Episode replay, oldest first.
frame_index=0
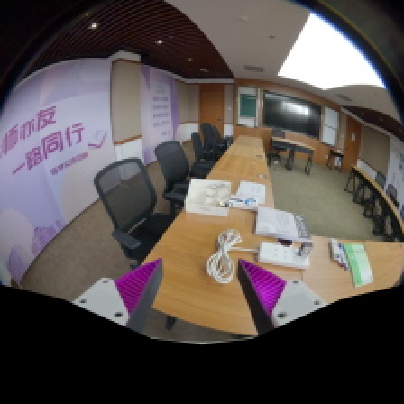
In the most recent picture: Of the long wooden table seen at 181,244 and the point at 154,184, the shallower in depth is the long wooden table seen at 181,244.
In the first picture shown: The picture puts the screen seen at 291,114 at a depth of 4.21 m.
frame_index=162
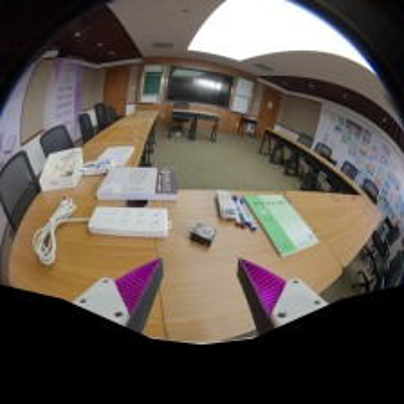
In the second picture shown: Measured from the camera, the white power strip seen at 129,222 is 0.37 m away.
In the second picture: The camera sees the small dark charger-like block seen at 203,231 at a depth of 0.39 m.
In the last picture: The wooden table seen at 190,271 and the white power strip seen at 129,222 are 0.19 m apart.
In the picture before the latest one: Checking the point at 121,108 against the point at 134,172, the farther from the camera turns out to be the point at 121,108.
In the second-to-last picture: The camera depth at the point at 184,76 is 3.98 m.
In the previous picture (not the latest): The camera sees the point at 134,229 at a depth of 1.17 m.
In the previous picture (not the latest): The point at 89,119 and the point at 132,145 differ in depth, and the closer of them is the point at 89,119.
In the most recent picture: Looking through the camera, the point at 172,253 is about 0.36 m away.
